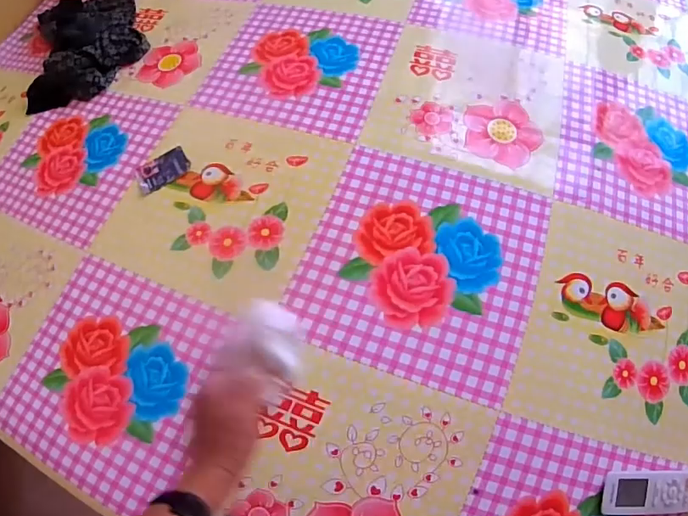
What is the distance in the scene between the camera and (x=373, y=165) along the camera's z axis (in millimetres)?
758

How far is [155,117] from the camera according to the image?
2.747 feet

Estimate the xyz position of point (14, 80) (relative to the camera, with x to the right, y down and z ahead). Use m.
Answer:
(-0.722, -0.398, 0.945)

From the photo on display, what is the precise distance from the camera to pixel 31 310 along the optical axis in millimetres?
679

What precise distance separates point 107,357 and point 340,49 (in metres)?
0.643

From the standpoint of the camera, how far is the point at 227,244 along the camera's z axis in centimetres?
71.4

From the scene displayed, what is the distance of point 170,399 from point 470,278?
0.411m

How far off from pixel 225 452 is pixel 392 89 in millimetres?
608

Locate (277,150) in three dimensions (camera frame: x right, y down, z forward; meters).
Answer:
(-0.098, -0.162, 0.775)

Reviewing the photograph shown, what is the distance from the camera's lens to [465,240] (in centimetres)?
69.6

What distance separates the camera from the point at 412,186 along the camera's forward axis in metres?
0.739

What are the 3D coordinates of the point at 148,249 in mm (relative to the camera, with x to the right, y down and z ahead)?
(-282, -10, 717)

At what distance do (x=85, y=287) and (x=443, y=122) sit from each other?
0.595 metres

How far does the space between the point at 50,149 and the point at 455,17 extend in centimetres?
80.4

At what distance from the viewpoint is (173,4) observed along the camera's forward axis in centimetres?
99.0

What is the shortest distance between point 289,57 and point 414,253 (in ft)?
1.435

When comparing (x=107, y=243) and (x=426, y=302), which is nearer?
(x=426, y=302)

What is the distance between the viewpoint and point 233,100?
2.754 ft

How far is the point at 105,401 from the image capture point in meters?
0.612
